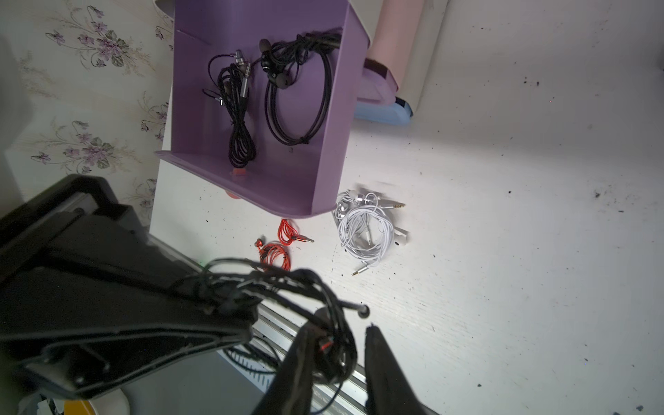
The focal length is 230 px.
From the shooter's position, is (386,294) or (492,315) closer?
(492,315)

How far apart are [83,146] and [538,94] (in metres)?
0.85

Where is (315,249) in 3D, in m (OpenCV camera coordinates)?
(-0.029, 0.065, 0.375)

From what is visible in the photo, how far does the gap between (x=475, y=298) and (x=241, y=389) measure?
1.445 ft

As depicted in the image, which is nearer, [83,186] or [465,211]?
[83,186]

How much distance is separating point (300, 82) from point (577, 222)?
11.78 inches

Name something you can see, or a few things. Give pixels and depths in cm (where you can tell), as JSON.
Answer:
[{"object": "coil", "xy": [287, 283]}, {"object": "purple drawer", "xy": [323, 186], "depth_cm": 16.5}]

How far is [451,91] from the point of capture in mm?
289

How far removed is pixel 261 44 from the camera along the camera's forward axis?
20.9 centimetres

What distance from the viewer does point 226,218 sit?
1.565 feet

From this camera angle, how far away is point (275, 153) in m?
0.23

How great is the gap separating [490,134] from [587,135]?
8.1cm

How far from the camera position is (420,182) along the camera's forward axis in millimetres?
303

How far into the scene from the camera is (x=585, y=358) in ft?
0.74

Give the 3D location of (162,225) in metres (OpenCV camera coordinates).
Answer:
(-0.438, 0.047, 0.593)

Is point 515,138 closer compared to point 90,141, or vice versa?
point 515,138

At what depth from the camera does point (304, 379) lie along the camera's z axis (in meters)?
0.07

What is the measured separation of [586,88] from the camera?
0.23 meters
